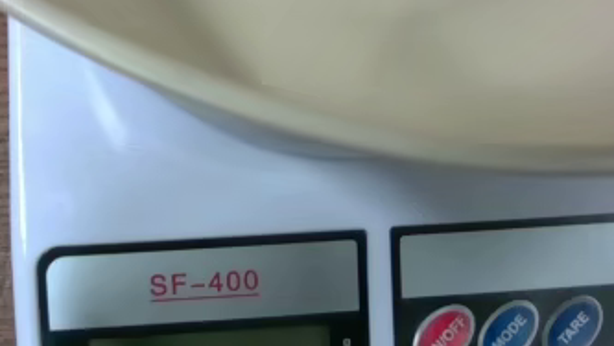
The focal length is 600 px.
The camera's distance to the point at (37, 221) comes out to 0.118 meters.
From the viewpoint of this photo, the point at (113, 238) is 0.119 meters away.
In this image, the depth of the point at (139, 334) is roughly 0.120 meters.
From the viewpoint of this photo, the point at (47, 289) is 0.117 meters away.
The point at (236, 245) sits 0.123 meters from the camera.
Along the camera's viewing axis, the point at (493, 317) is 0.130 meters out.
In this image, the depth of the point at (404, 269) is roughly 0.128 meters.
